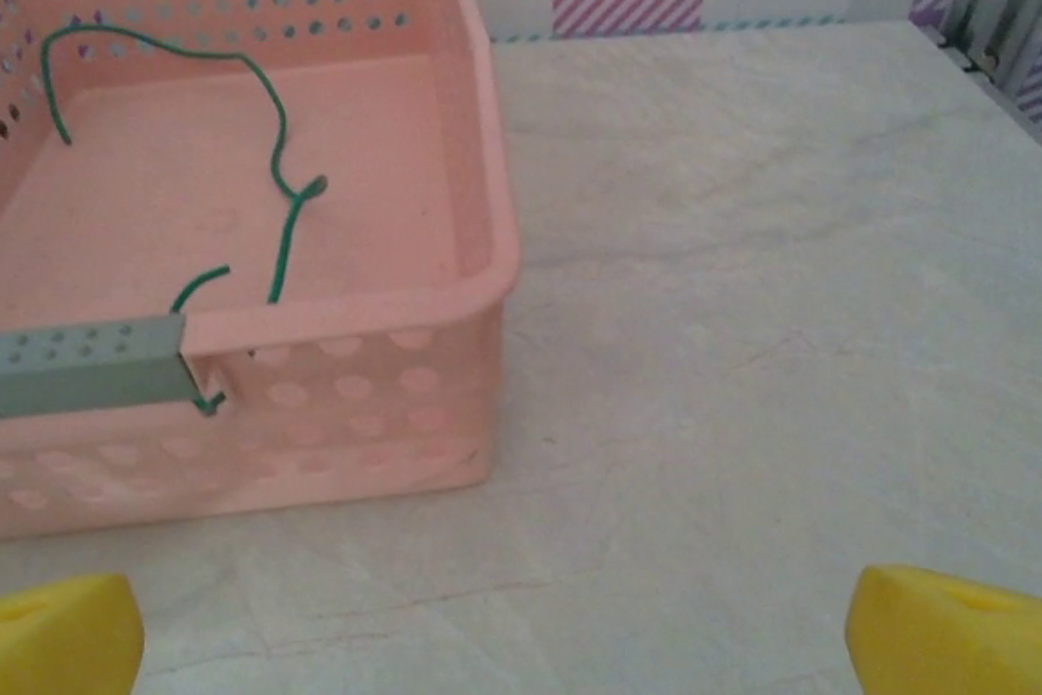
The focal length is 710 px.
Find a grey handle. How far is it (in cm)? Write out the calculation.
Pixel: (49, 365)
Edges: (46, 327), (55, 412)
Span in the image = √((55 − 46)² + (412 − 327)²) = 85 px
Real span ≈ 1.6 cm
Distance = focal length × real span ÷ span in the image = 710 × 1.6 ÷ 85 = 13.4 cm
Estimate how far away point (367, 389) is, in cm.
15.0
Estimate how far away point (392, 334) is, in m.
0.134
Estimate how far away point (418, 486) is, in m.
0.194
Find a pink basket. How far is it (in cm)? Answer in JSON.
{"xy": [362, 428], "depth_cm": 16.5}
